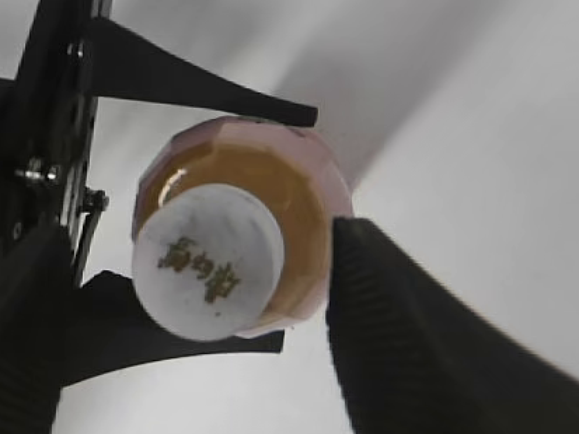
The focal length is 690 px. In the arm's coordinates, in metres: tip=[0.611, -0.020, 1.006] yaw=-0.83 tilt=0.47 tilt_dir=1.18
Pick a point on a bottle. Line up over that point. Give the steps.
Bottle: at (240, 198)
Going straight down, the gripper lands at: (216, 256)
Error right in the image ≈ 0.004 m
Error up in the image ≈ 0.011 m
Image right, in the arm's axes = (cos(yaw), sin(yaw)) = (cos(-0.83), sin(-0.83)) = (0.675, -0.738)
Image up, in the arm's axes = (-sin(yaw), cos(yaw)) = (0.738, 0.675)
Move = error right * image right + error up * image up = 0.004 * (0.675, -0.738) + 0.011 * (0.738, 0.675) = (0.011, 0.004) m
New position = tip + move = (0.611, -0.020) + (0.011, 0.004) = (0.622, -0.016) m
Length of the move = sqrt(0.011^2 + 0.004^2) = 0.012 m
Lined up already (within 0.02 m)? 0.012 < 0.02, so yes
